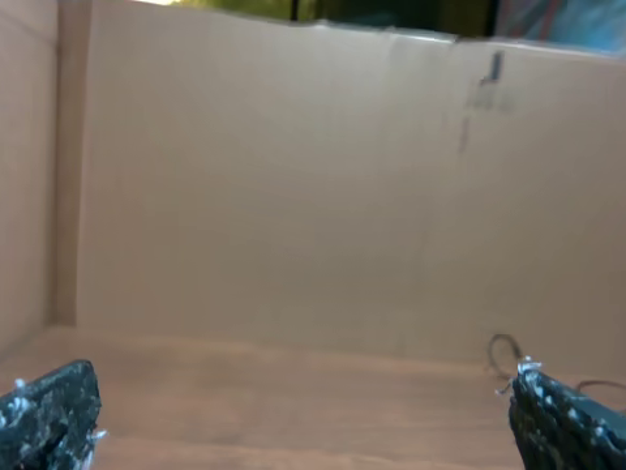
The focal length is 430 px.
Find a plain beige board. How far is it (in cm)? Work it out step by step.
Location: (348, 203)
Edges: (384, 354), (414, 38)
Size in the image = √((414 − 384)² + (354 − 38)²) = 317 px
Actual size ≈ 74.4 cm
Distance from the camera = focal length × actual size ÷ size in the image = 430 × 74.4 ÷ 317 = 100.9 cm
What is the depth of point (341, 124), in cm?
96.1
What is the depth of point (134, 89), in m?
0.939
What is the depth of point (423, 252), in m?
1.017
